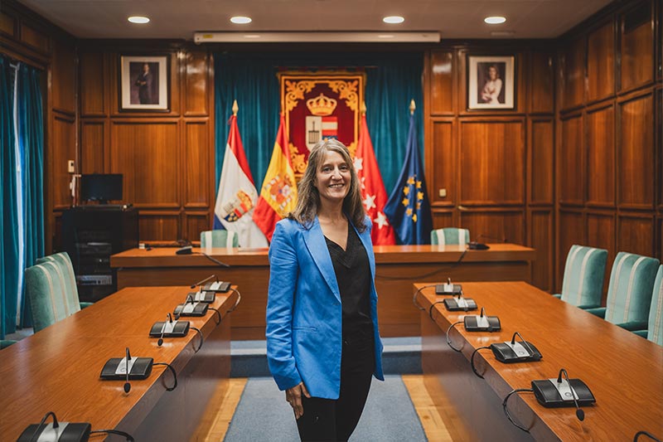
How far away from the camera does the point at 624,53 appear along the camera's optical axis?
5445 millimetres

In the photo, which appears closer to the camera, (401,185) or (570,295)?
(570,295)

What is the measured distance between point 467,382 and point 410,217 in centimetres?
407

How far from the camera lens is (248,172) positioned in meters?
6.70

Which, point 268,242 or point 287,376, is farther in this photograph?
point 268,242

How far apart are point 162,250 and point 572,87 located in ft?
15.4

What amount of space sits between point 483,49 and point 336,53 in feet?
5.57

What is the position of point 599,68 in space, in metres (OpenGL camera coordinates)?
(2.67, 1.52, -5.94)

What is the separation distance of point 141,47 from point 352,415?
5864 millimetres

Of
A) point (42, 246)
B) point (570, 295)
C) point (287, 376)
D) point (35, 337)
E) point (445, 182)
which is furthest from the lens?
point (445, 182)

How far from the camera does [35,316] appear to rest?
122 inches

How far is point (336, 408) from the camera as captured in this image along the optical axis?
1961 millimetres

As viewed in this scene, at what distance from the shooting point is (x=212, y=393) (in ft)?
11.0

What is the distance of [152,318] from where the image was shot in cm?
292

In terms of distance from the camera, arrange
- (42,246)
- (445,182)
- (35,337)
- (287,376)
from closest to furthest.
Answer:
(287,376) < (35,337) < (42,246) < (445,182)

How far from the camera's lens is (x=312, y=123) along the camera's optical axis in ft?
22.7

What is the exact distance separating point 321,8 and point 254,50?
56.2 inches

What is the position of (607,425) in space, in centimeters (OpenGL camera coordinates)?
(70, -52, -152)

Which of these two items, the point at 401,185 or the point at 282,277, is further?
the point at 401,185

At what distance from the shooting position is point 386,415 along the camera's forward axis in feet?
11.4

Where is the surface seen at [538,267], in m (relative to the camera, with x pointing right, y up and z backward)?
(2.44, -0.55, -7.04)

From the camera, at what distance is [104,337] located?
255cm

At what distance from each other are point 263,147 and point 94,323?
14.1ft
